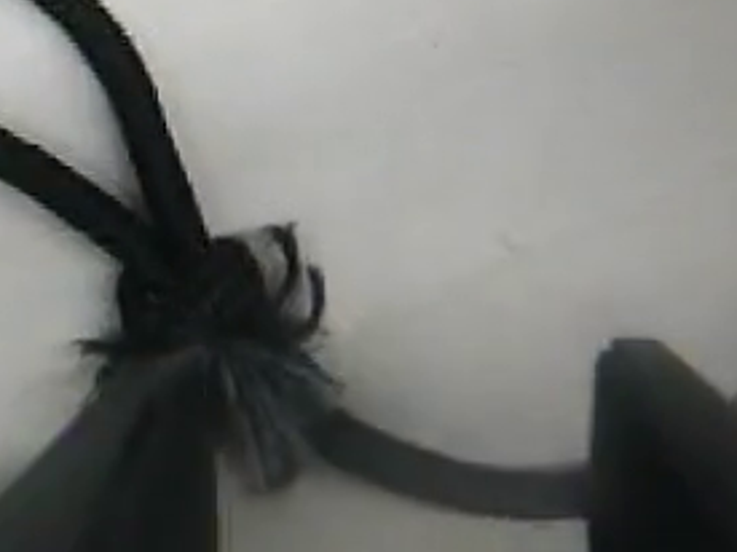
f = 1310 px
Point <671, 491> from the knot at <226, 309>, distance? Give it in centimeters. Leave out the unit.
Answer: 10.3
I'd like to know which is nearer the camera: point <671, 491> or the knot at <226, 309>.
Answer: point <671, 491>
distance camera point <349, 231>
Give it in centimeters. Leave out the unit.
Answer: 19.7
